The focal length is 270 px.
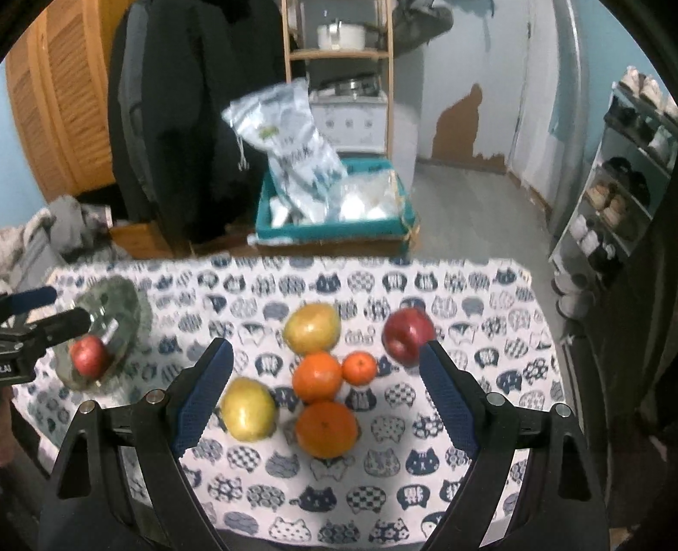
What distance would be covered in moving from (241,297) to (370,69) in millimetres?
938

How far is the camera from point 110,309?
0.39 metres

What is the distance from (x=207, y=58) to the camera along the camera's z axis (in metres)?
0.41

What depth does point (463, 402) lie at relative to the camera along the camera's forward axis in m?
0.07

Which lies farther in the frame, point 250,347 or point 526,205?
point 526,205

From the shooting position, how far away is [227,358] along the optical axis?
10.3cm

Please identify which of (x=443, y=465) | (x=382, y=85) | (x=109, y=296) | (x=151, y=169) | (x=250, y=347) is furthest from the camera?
(x=382, y=85)

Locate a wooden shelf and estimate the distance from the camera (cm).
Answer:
(337, 54), 55.3 cm

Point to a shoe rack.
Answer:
[626, 184]

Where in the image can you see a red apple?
(89, 354)

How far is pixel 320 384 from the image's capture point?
0.915 ft

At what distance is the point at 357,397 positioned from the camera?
31.5 centimetres

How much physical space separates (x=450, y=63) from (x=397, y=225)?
1.29m

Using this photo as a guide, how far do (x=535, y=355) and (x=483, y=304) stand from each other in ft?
0.41

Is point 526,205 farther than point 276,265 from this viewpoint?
Yes

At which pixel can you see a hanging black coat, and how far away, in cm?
(186, 102), 44.3 cm

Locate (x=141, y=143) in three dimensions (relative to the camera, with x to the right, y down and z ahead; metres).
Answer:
(-0.501, -0.339, 0.479)

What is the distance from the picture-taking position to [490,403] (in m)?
0.07

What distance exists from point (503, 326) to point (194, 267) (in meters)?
0.52

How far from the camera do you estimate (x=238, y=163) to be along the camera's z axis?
23.84 inches

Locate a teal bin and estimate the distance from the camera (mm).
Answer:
[332, 218], 597 mm

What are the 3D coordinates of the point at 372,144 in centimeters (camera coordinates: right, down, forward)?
(10.2, -38.7, 72.0)

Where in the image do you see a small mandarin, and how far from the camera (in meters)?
(359,368), 0.304 meters
